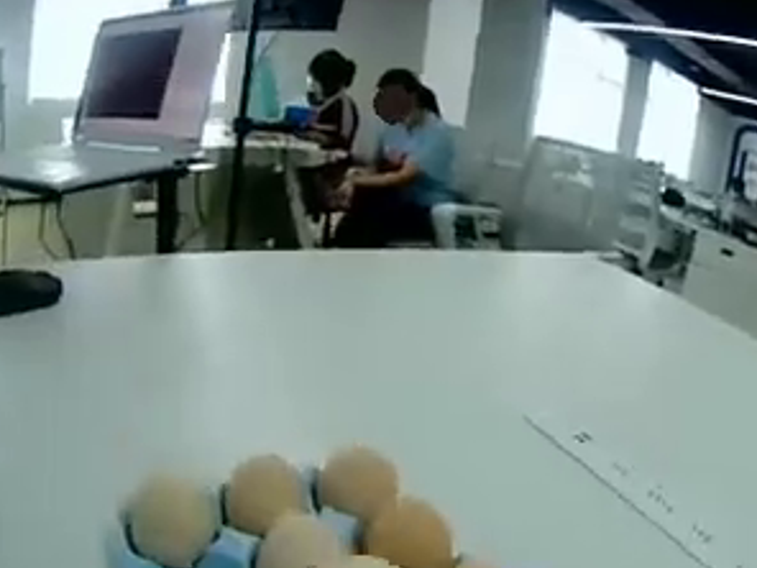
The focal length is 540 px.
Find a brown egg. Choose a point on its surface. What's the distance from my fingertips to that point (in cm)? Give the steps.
Where the fingertips would meet: pixel (400, 558), depth ≈ 12.8 cm
Brown egg: pixel (264, 487), depth ≈ 23.3 cm
Ahead = object depth - fingertip depth = 23.3 - 12.8 = 10.5 cm
Right of the fingertips ≈ -5.2 cm
Down from the fingertips ≈ 1.2 cm
Distance = sqrt(ahead^2 + right^2 + down^2) = sqrt(10.5^2 + (-5.2)^2 + 1.2^2) = 11.8 cm
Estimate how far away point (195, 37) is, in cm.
69.4
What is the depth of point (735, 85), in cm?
503.0
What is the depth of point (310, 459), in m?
0.337
